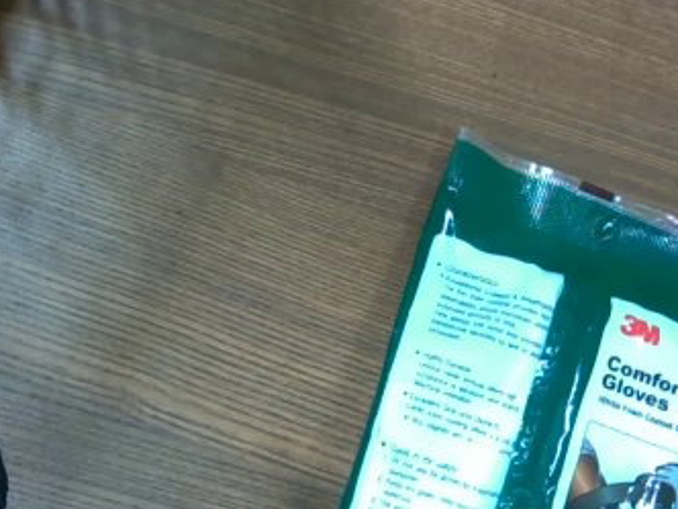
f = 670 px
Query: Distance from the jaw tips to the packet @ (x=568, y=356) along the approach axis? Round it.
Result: 13 centimetres
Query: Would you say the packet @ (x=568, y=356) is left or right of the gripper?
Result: right
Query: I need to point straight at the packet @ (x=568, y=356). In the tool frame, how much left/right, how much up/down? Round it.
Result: 8 centimetres to the right, 8 centimetres down
